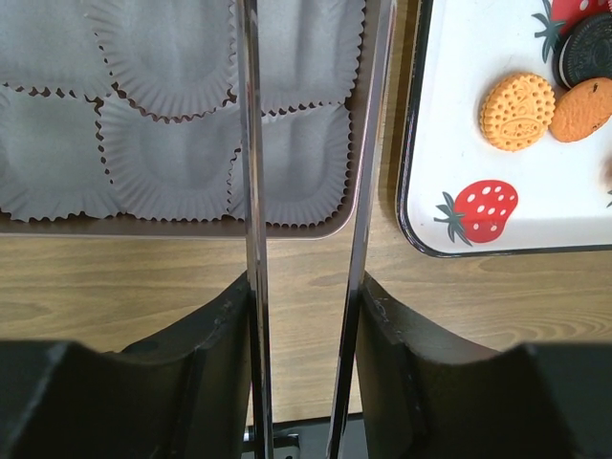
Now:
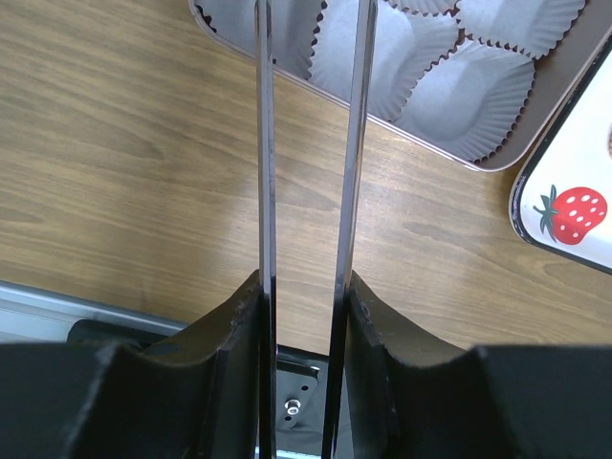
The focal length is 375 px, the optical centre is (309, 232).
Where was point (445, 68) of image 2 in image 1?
[270, 135]
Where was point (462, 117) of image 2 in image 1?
[311, 171]
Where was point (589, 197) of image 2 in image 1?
[490, 188]
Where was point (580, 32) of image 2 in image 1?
[364, 68]
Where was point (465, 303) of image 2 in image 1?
hidden
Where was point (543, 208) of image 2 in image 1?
[446, 217]
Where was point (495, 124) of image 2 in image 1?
[338, 173]
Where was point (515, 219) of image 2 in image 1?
[414, 242]
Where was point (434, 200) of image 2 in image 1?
[328, 250]
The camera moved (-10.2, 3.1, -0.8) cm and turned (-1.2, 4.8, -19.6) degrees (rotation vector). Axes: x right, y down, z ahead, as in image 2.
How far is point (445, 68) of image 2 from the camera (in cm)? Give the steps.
In image 1: (270, 135)
Lens distortion: small
Corrected for the turn = (270, 135) rotated by (1.2, -4.8, 19.6) degrees = (275, 113)
Parallax in x = 275 - 445 = -170 px
Pixels from centre = 275 - 309 = -34 px
Depth = (focal length * move right - pixels from centre * move ahead) / parallax = (375 * (-10.2) - (-34) * (-0.8)) / (-170) = (-3825 - 27.2) / (-170) = -3852.2 / (-170) = 22.7 cm
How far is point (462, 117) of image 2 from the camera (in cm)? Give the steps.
In image 1: (311, 171)
Lens distortion: small
Corrected for the turn = (311, 171) rotated by (1.2, -4.8, 19.6) degrees = (302, 162)
Parallax in x = 302 - 462 = -160 px
Pixels from centre = 302 - 309 = -7 px
Depth = (focal length * move right - pixels from centre * move ahead) / parallax = (375 * (-10.2) - (-7) * (-0.8)) / (-160) = (-3825 - 5.6) / (-160) = -3830.6 / (-160) = 23.9 cm
